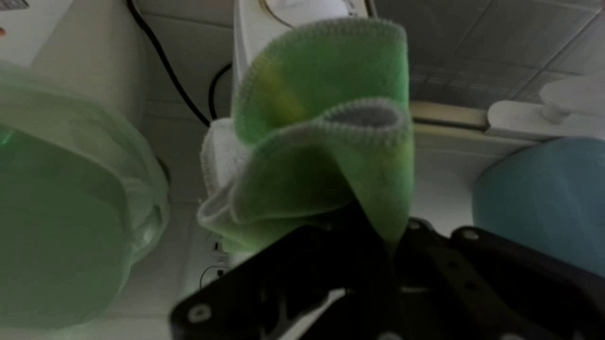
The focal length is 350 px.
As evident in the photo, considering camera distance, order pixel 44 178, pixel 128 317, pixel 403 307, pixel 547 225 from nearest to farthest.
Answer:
pixel 403 307 → pixel 547 225 → pixel 44 178 → pixel 128 317

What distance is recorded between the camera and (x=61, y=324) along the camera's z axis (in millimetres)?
235

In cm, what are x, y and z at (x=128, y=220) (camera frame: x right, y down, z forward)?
(-9.7, 2.8, 19.2)

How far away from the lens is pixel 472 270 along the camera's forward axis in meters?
0.095

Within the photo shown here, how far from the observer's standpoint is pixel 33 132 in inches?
6.23

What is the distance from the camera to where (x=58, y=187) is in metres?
0.163

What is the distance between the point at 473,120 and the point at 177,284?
305 mm

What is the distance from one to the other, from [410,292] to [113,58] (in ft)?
0.784

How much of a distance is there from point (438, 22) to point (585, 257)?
270mm

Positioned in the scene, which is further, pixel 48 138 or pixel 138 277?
pixel 138 277

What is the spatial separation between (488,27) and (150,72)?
345 mm

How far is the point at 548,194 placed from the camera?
0.142 meters

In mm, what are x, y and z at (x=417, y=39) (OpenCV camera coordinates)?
(114, -131, 347)

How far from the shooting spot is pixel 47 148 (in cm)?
15.9

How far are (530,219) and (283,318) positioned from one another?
11.1 cm

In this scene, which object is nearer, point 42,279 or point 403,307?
point 403,307

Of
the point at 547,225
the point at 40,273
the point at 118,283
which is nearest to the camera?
the point at 547,225

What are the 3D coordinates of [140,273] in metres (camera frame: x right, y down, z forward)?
(-0.161, 0.101, 0.343)

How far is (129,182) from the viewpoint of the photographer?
0.186 metres

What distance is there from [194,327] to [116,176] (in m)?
0.124

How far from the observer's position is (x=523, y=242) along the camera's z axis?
14.5cm

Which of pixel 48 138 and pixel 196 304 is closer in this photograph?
pixel 196 304

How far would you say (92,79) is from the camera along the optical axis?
0.703 ft
